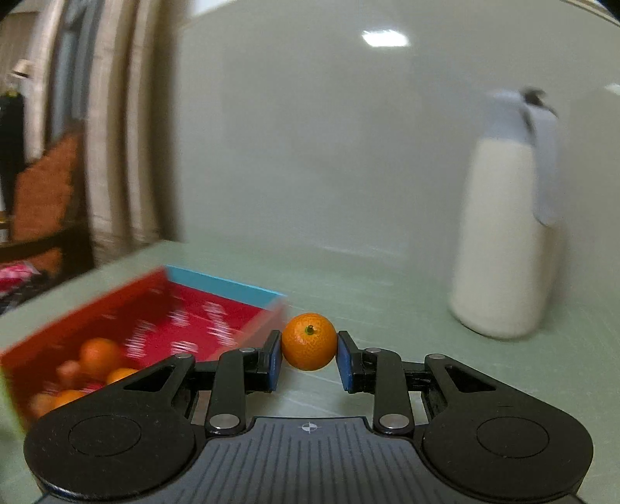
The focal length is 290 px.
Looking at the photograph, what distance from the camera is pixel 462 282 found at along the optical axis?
29.3 centimetres

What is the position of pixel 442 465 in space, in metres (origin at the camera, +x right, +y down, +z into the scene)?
(0.025, 0.037, 0.040)

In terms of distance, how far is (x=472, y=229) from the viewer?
0.269m

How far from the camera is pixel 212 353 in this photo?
0.844 feet

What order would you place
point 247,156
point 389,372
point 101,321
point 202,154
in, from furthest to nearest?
point 202,154, point 247,156, point 101,321, point 389,372

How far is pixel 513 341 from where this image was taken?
0.845ft

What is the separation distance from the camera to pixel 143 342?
0.263 meters

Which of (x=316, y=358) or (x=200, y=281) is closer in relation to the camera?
(x=316, y=358)

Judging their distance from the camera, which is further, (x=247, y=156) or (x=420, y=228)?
(x=247, y=156)

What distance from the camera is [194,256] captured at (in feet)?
1.714

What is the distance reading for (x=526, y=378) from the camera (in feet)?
0.666

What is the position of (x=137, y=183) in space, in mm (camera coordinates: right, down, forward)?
(-382, -186, 557)

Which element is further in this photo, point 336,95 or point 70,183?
point 70,183

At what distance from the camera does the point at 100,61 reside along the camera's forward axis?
0.433 metres

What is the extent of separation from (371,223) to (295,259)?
0.491 feet

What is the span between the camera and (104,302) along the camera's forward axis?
0.241m

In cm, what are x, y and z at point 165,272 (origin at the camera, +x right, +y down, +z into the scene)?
(-16.5, 0.7, 31.2)

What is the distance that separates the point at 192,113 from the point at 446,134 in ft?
1.668

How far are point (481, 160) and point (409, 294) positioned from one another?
201 mm

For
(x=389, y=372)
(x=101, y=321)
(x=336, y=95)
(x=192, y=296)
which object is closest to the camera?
(x=389, y=372)

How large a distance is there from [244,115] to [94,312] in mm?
426

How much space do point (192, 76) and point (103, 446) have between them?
0.690 metres

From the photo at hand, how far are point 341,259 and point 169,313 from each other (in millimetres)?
288
